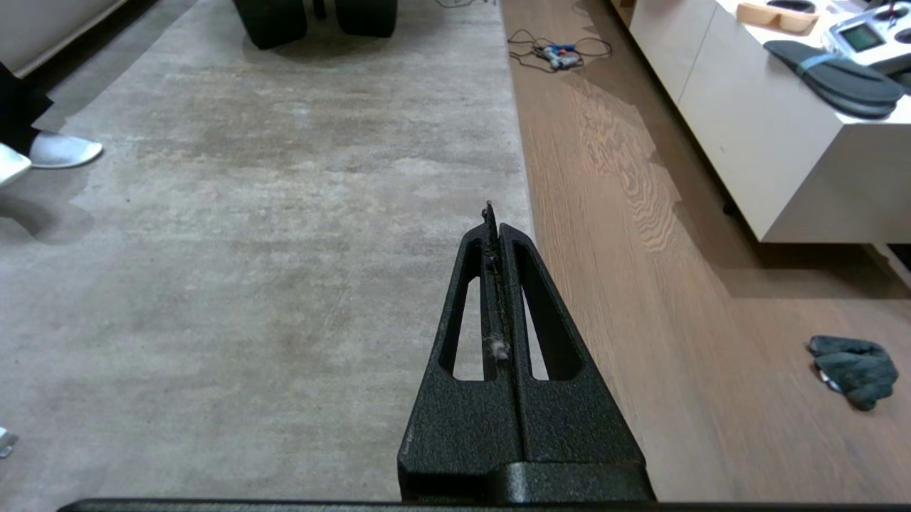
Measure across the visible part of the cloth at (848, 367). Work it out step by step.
Real size ≈ 11.5 cm
Edges: (832, 389), (870, 341)
Size in pixels = √((870 − 832)² + (389 − 341)²) = 61 px
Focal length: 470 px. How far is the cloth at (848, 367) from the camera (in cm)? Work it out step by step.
Depth = focal length × real size ÷ size in pixels = 470 × 11.5 ÷ 61 = 88.6 cm
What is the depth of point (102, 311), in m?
0.974
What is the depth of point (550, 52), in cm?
182.5
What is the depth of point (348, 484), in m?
0.757
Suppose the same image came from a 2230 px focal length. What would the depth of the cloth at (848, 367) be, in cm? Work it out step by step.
Depth = focal length × real size ÷ size in pixels = 2230 × 11.5 ÷ 61 = 420.4 cm
